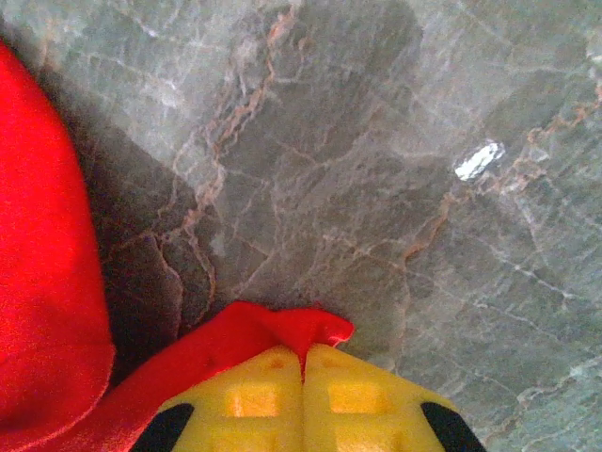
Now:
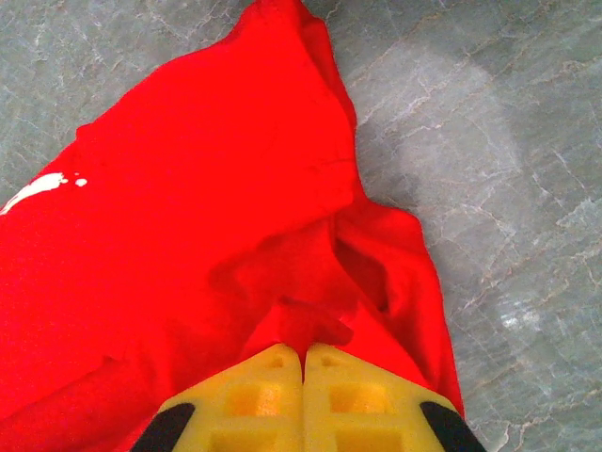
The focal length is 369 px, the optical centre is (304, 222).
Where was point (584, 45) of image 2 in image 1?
out of view
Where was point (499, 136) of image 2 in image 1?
out of view
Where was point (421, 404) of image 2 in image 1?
on the gripper
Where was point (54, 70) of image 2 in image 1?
out of view
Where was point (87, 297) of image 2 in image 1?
out of view
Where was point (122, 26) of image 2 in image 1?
out of view
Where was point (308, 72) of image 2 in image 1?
out of view
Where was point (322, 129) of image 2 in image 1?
out of view
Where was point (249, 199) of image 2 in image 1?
out of view
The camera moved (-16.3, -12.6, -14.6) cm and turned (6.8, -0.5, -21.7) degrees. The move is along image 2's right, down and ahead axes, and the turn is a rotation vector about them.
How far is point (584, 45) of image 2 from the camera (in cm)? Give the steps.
Match in image 1: out of view, so can't triangulate
Depth by eye ≈ 17.9 cm
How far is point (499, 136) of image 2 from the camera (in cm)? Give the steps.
Match in image 1: out of view, so can't triangulate
Depth by eye ≈ 19.5 cm
